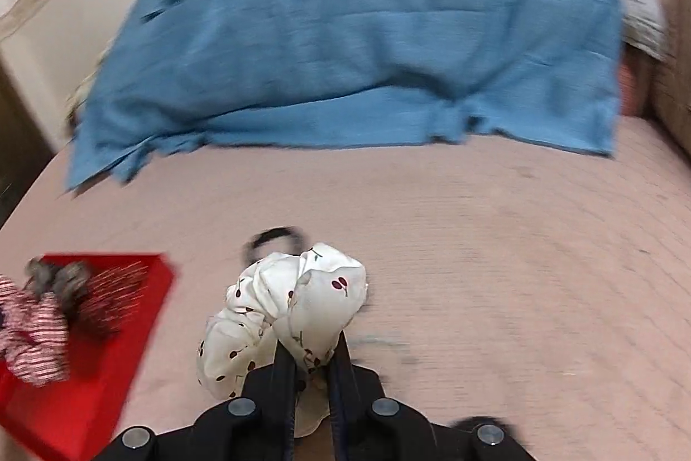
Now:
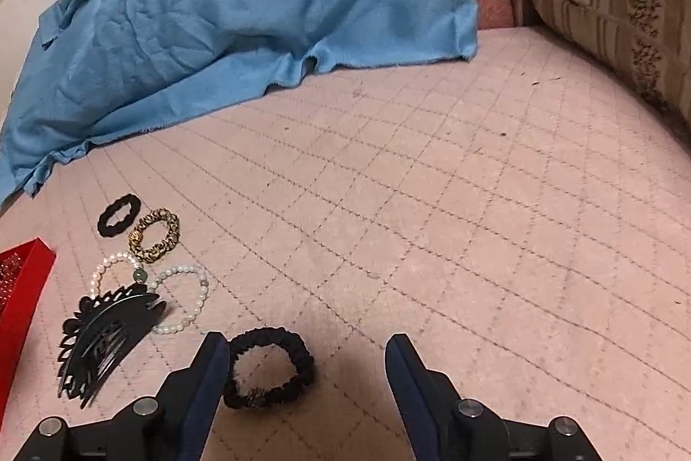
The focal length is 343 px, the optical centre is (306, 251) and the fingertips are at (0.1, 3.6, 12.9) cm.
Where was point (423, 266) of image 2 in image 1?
[593, 370]
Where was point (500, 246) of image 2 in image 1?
[641, 360]
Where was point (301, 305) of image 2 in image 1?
[507, 393]
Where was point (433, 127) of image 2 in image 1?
[594, 232]
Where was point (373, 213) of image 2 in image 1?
[558, 314]
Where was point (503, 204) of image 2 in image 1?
[643, 321]
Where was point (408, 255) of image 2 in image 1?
[583, 359]
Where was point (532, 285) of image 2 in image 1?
[656, 394]
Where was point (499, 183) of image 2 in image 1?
[642, 301]
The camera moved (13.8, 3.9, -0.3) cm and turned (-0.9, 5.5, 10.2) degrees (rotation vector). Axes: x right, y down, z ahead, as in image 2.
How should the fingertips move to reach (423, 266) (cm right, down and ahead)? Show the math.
Match in image 1: (593, 370)
Lens distortion: too large to triangulate
Depth by eye ≈ 20.3 cm
Right of the camera ≈ 7.2 cm
Down from the camera ≈ 0.9 cm
From the fingertips = (right, down, depth) − fingertips = (7.2, 0.9, 20.3) − (0.1, 3.6, 12.9) = (7.1, -2.7, 7.4) cm
Between the fingers? no
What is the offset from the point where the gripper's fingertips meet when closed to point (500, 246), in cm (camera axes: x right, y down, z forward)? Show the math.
Match in image 1: (641, 360)
Lens distortion: too large to triangulate
Depth by eye ≈ 19.1 cm
Right of the camera ≈ 12.3 cm
Down from the camera ≈ -0.3 cm
From the fingertips = (right, down, depth) − fingertips = (12.3, -0.3, 19.1) − (0.1, 3.6, 12.9) = (12.2, -3.9, 6.2) cm
Between the fingers? no
